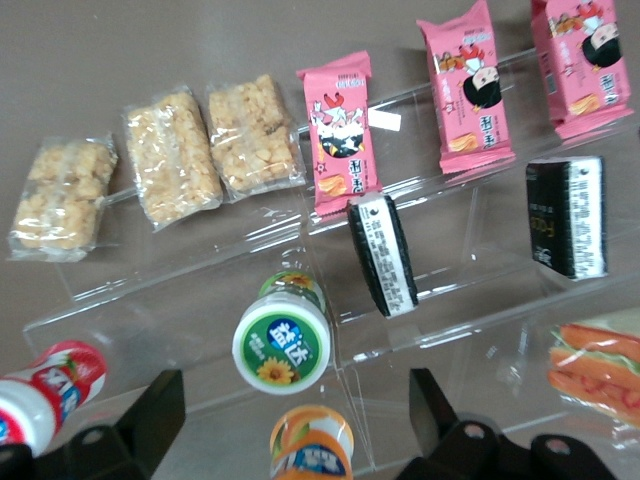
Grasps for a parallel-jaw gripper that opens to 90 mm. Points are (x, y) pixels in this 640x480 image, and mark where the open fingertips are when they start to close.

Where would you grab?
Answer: [[344, 262], [417, 238]]

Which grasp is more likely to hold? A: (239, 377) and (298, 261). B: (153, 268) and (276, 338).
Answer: A

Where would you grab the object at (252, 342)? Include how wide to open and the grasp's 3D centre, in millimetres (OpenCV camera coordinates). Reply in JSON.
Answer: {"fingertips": [[228, 313], [345, 346]], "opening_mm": 77, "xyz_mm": [-23, 56, 243]}

